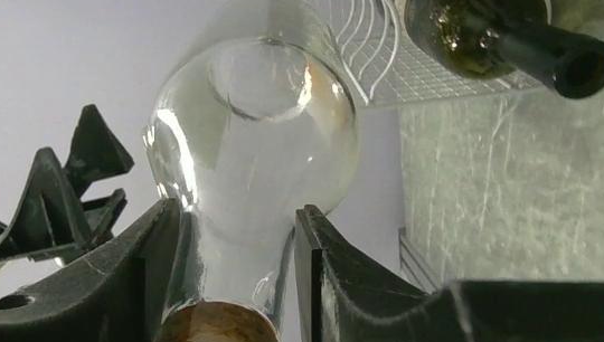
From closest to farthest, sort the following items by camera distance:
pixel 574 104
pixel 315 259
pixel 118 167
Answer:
pixel 315 259, pixel 574 104, pixel 118 167

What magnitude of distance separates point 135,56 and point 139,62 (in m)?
0.011

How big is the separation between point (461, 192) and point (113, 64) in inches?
22.59

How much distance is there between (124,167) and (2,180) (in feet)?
1.597

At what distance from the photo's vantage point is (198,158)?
157mm

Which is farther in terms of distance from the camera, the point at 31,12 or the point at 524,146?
the point at 31,12

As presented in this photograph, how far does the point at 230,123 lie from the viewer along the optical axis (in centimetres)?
16.2

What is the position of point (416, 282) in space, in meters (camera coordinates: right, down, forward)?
(0.176, 0.172, 0.782)

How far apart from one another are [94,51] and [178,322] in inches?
30.35

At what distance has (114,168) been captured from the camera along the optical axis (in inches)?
18.21

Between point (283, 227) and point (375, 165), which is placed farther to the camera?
point (375, 165)

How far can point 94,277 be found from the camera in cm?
8.3

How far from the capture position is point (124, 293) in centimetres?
8.5

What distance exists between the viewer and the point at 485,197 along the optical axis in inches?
19.17

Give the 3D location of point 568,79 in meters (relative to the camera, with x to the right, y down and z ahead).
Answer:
(0.127, -0.044, 0.242)

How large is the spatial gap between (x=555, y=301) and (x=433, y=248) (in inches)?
26.71

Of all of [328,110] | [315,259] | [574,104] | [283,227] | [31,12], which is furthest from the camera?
[31,12]

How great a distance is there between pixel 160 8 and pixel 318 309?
30.21 inches

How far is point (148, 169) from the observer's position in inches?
32.05

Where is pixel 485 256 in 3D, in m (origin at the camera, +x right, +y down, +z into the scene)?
(0.181, 0.085, 0.505)

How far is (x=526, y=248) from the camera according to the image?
1.369ft

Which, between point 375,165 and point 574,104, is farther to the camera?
point 375,165

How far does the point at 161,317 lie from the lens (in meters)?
0.115
